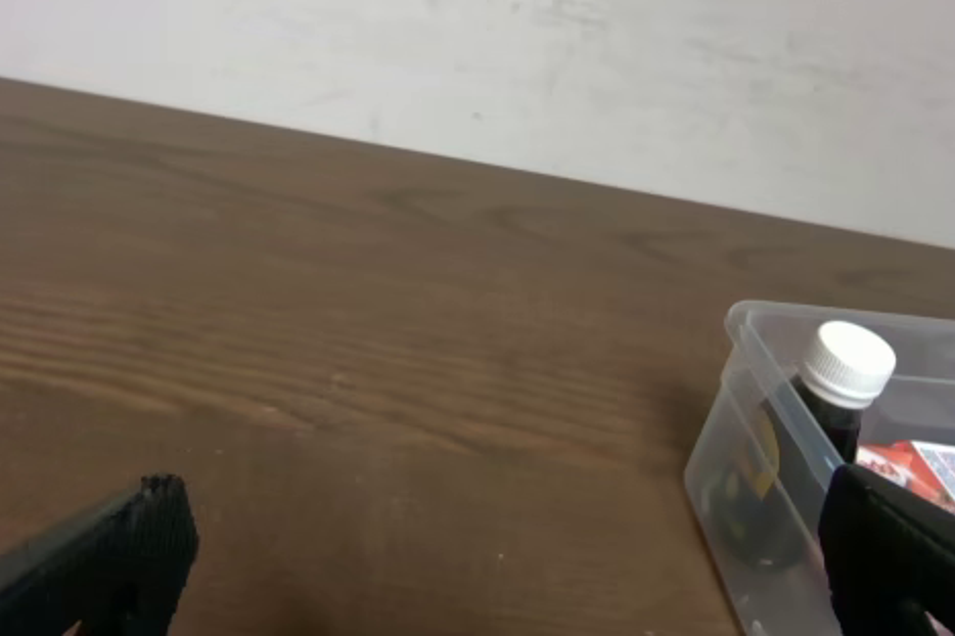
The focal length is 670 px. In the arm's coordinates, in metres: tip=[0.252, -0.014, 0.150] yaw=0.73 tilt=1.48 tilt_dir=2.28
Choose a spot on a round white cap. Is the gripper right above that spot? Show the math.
Round white cap: at (847, 362)
Where the gripper would land: below the picture
Offset right in the picture ≈ 0.149 m
Offset up in the picture ≈ 0.131 m
Picture right, in the arm's axes = (cos(yaw), sin(yaw)) = (cos(0.73), sin(0.73)) = (0.745, 0.667)
Picture up, in the arm's axes = (-sin(yaw), cos(yaw)) = (-0.667, 0.745)
Move = offset right × picture right + offset up × picture up = 0.149 × (0.745, 0.667) + 0.131 × (-0.667, 0.745) = (0.024, 0.197) m
Goal = tip + move = (0.252, -0.014) + (0.024, 0.197) = (0.276, 0.183) m
Distance to move = √(0.024² + 0.197²) = 0.198 m
Lined up (within 0.02 m)? 0.198 ≥ 0.02, so no
